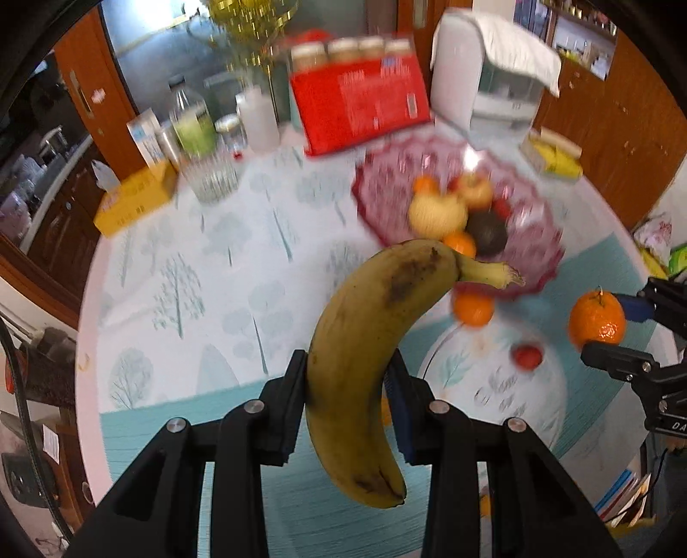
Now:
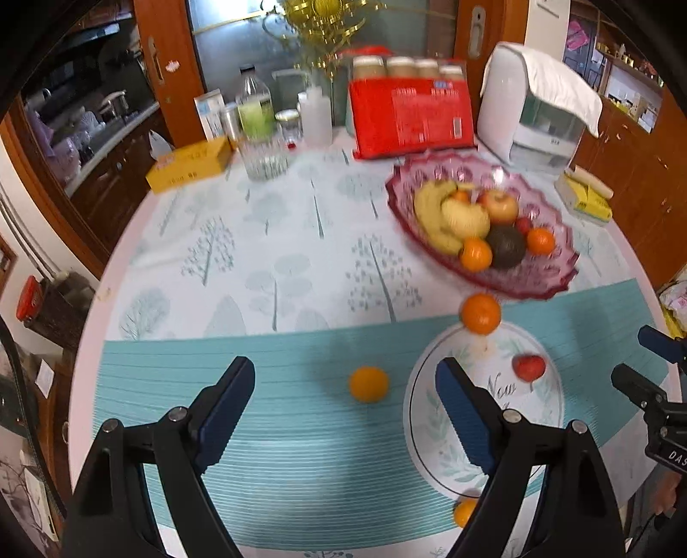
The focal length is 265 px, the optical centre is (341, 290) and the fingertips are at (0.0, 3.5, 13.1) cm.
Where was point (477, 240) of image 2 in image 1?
[457, 234]
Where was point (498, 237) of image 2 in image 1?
[479, 228]
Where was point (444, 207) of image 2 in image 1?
[417, 204]
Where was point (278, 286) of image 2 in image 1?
[257, 324]
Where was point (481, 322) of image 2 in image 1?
[475, 316]
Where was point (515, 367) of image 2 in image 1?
[514, 357]
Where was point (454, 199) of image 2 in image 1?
[424, 192]
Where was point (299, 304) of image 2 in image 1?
[285, 342]
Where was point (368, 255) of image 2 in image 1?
[345, 270]
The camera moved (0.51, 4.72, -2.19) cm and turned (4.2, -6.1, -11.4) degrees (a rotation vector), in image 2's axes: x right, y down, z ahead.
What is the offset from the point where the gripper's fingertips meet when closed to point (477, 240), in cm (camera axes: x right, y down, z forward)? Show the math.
In image 1: (457, 234)
Lens distortion: too large to triangulate
Depth ≈ 27.9 cm
Right of the camera ≈ 16.0 cm
Down from the camera ≈ -6.0 cm
From the fingertips = (right, down, depth) - fingertips = (16.0, -6.0, 27.9) - (0.0, 3.5, 13.1) = (16.0, -9.5, 14.8) cm
Between the fingers? no
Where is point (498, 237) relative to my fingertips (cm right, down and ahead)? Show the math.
In image 1: (479, 228)
Lens distortion: too large to triangulate
Depth ≈ 27.8 cm
Right of the camera ≈ 19.2 cm
Down from the camera ≈ -6.5 cm
From the fingertips = (right, down, depth) - fingertips = (19.2, -6.5, 27.8) - (0.0, 3.5, 13.1) = (19.2, -10.0, 14.7) cm
Between the fingers? no
